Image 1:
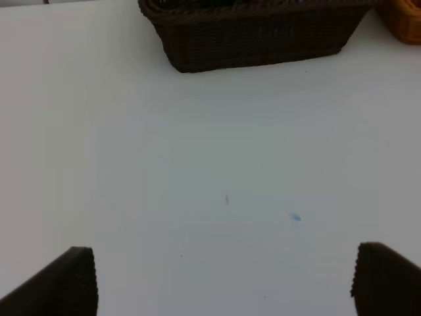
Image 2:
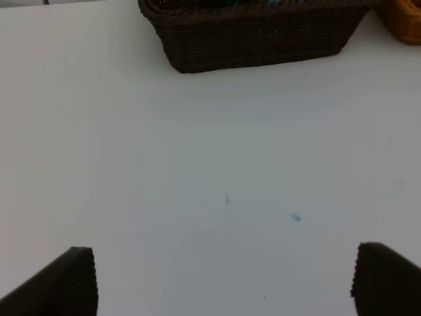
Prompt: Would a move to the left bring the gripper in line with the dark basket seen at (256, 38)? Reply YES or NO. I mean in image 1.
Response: NO.

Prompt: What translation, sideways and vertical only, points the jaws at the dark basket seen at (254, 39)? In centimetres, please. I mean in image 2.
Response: Needs 5.0 cm right and 1.7 cm up to point at the dark basket seen at (254, 39).

